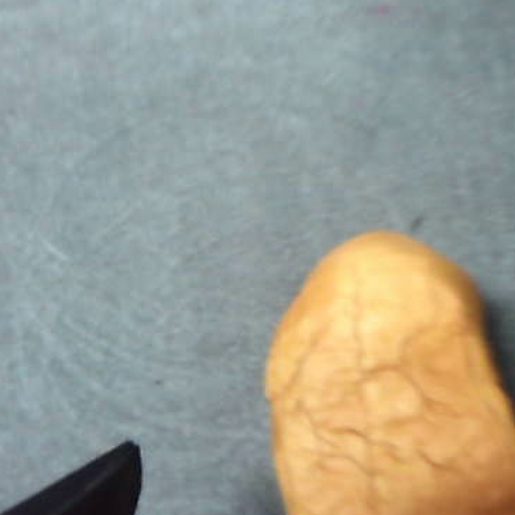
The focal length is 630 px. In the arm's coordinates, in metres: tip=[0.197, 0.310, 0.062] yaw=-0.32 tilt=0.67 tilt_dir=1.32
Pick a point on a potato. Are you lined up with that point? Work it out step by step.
Potato: pixel (404, 457)
Going straight down, the gripper lands at: (349, 461)
Error right in the image ≈ 0.010 m
Error up in the image ≈ 0.000 m
Image right, in the arm's axes = (cos(yaw), sin(yaw)) = (cos(-0.32), sin(-0.32)) = (0.949, -0.315)
Image up, in the arm's axes = (-sin(yaw), cos(yaw)) = (0.315, 0.949)
Move = error right × image right + error up × image up = 0.010 × (0.949, -0.315) + 0.000 × (0.315, 0.949) = (0.009, -0.003) m
New position = tip + move = (0.197, 0.310) + (0.009, -0.003) = (0.206, 0.307) m
Length of the move = √(0.009² + (-0.003)²) = 0.009 m
Lined up (within 0.02 m)? 0.009 < 0.02, so yes
